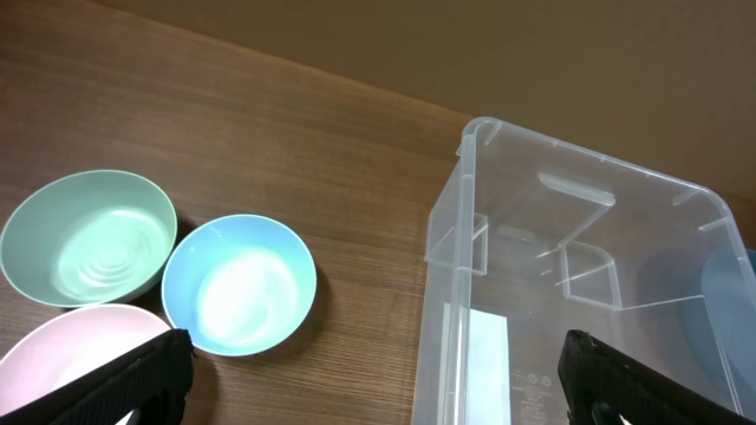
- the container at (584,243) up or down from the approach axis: Down.
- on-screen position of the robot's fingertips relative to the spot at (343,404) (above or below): Above.
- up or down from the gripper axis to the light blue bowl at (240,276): Down.
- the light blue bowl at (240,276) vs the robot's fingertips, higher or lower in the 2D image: Higher.
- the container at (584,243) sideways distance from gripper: Right: 24.7 cm.
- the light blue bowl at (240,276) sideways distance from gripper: Left: 13.0 cm.
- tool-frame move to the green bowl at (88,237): Left: 26.3 cm, then down: 9.8 cm, then forward: 22.7 cm.
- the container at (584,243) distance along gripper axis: 32.8 cm.
